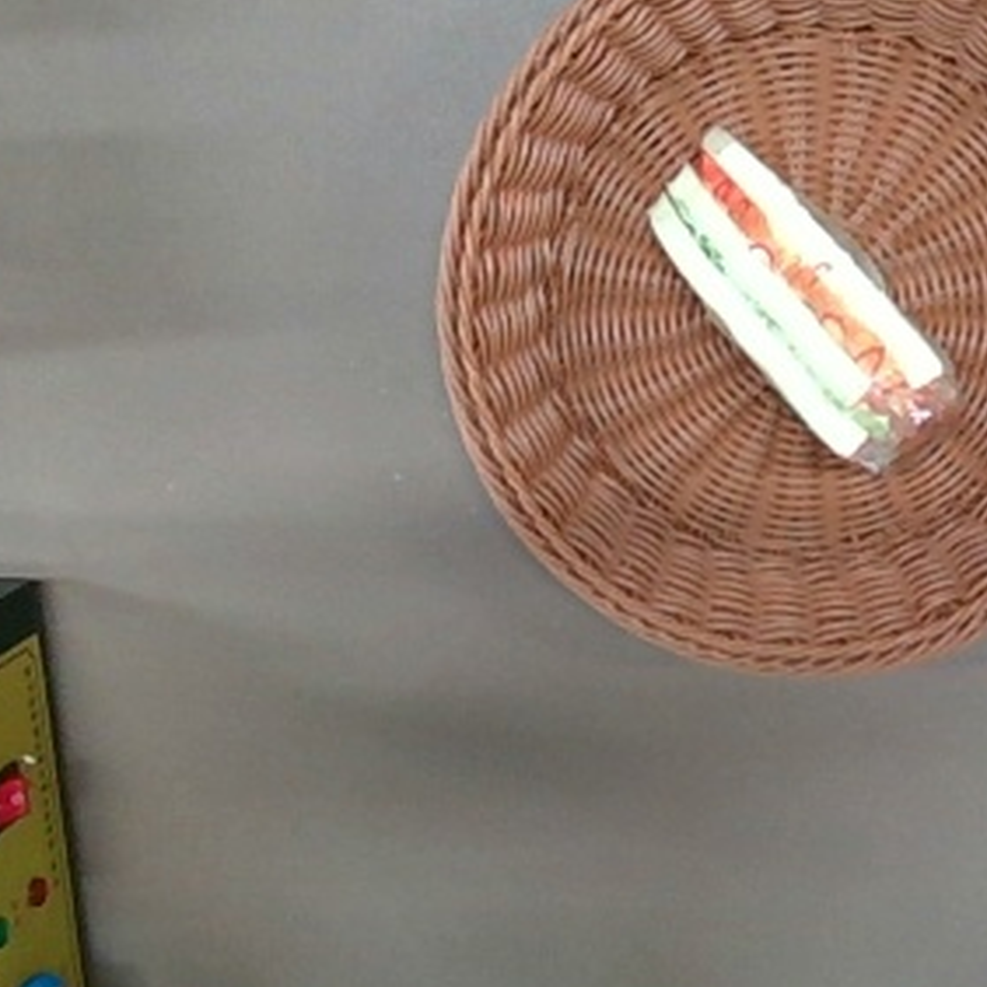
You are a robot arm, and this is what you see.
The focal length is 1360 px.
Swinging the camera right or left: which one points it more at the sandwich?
right

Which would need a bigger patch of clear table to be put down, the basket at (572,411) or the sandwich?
the basket

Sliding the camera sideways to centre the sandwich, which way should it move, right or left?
right

